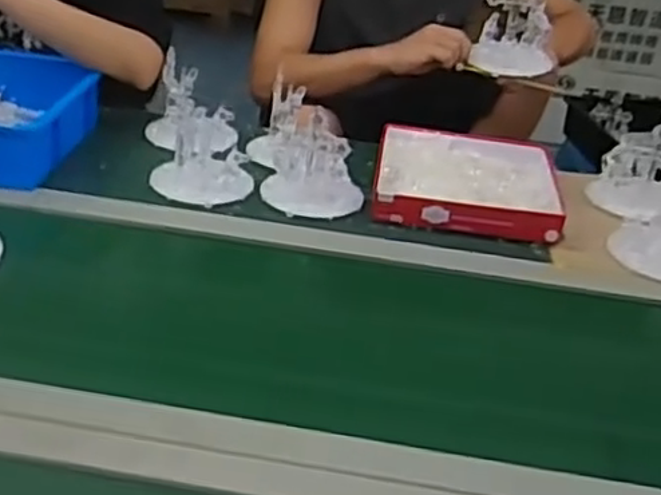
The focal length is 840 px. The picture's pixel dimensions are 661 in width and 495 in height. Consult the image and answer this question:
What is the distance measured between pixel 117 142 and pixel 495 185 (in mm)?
534

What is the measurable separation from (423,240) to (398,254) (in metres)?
0.039

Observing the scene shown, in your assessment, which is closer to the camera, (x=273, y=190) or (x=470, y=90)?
(x=273, y=190)

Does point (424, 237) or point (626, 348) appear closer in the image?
point (424, 237)

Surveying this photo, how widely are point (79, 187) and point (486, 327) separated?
1.954ft

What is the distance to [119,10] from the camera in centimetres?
138.5

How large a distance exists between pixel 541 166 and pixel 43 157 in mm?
683

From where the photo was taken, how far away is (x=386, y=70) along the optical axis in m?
1.265

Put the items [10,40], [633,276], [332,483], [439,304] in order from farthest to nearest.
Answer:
[10,40] > [439,304] > [633,276] > [332,483]

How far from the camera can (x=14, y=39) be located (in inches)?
53.30

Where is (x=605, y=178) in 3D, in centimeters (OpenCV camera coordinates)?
(37.8, -9.6, 117.1)

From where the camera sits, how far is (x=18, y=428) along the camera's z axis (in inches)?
27.27

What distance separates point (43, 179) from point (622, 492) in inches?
31.77

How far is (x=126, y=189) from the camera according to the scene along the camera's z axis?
105.9cm

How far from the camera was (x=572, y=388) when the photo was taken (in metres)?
1.263

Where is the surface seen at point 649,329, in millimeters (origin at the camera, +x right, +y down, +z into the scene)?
(450, 116, 1208)

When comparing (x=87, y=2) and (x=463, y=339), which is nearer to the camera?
(x=463, y=339)

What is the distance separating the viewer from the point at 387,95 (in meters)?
1.570

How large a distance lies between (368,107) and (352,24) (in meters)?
0.181

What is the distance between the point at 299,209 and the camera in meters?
1.040

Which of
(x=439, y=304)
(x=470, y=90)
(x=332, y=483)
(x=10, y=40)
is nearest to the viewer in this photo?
(x=332, y=483)

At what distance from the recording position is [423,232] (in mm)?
1055

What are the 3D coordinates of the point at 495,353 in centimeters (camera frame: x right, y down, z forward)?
(23.9, 15.4, 123.6)
